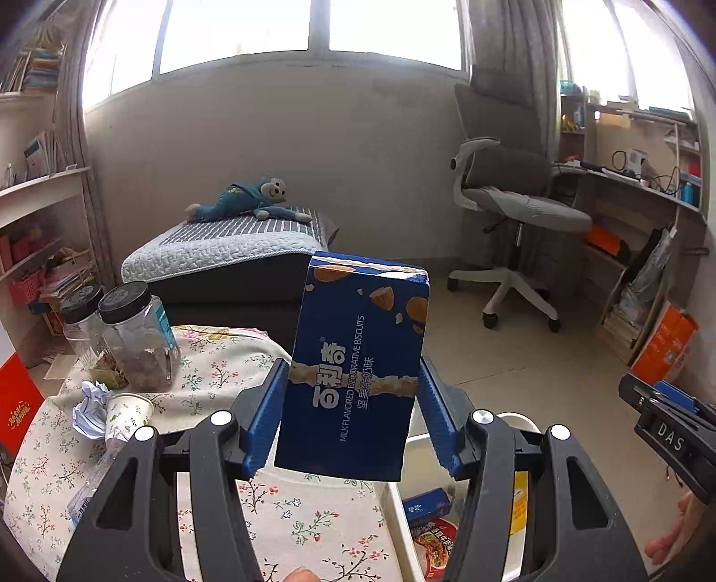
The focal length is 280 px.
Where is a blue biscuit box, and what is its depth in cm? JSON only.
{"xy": [358, 372], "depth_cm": 10.5}
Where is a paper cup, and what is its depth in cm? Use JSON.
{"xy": [128, 414], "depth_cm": 24.5}
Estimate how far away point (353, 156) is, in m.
1.09
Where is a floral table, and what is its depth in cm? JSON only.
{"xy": [210, 381], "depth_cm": 37.7}
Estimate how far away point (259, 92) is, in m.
0.88
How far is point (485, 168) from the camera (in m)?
0.97
